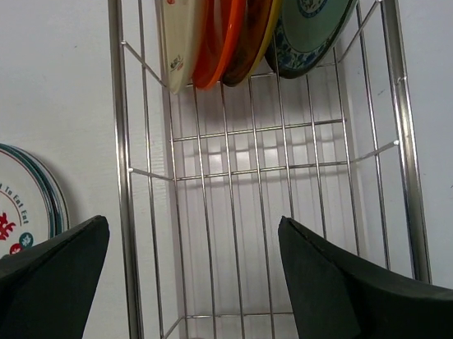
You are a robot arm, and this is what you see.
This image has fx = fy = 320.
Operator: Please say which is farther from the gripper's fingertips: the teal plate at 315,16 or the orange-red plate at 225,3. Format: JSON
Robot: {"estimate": "teal plate"}
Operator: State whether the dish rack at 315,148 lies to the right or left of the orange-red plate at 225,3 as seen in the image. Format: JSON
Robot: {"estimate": "right"}
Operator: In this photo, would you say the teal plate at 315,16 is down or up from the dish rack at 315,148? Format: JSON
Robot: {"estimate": "up"}
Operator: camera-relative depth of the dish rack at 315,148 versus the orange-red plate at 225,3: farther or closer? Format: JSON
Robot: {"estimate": "farther"}
